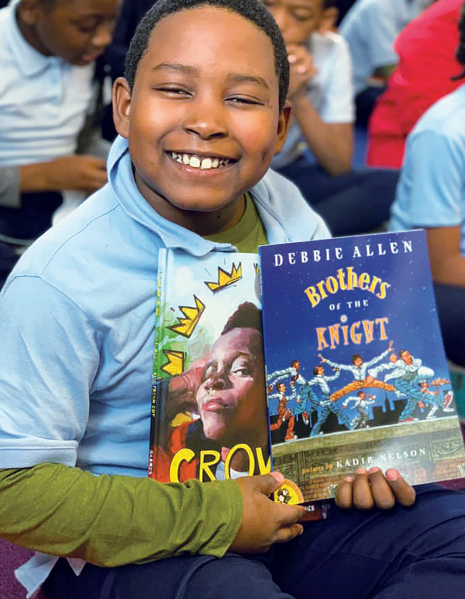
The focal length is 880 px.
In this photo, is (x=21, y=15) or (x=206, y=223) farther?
(x=21, y=15)

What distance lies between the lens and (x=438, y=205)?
1438 millimetres

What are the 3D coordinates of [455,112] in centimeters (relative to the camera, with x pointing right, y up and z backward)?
(36, 30, -143)

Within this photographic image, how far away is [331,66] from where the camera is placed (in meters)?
1.89

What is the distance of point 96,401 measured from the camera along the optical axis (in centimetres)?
84

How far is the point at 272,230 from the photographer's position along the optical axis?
0.92 meters

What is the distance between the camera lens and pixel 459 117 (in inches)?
55.9

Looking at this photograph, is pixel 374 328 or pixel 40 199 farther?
pixel 40 199

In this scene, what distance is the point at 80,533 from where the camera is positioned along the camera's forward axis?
759mm

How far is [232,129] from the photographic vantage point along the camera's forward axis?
78cm

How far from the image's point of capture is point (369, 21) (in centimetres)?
292

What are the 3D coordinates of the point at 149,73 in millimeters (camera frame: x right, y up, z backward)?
(-75, 204, -790)

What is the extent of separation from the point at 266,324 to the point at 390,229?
87cm

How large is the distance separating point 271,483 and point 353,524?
0.45 ft

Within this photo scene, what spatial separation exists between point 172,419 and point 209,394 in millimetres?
43

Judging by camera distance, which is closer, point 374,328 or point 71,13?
point 374,328

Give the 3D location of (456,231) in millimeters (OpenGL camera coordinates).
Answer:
(371, 112, -1453)

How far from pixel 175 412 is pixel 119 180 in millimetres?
226

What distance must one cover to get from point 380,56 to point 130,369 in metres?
2.37

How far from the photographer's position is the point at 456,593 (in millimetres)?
820

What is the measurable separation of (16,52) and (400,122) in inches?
36.0
